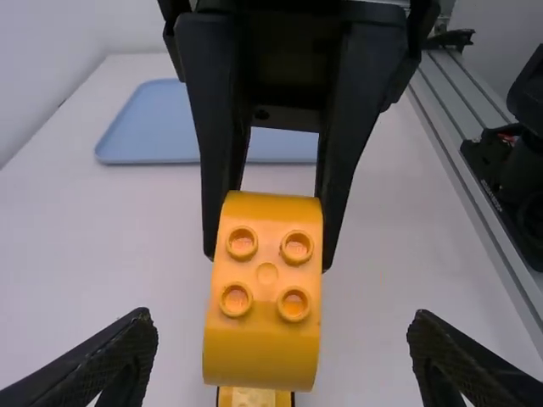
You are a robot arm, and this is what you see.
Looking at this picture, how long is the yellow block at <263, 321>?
0.056 m
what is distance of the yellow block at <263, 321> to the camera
0.089 m
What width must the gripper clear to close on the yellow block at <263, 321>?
0.030 m
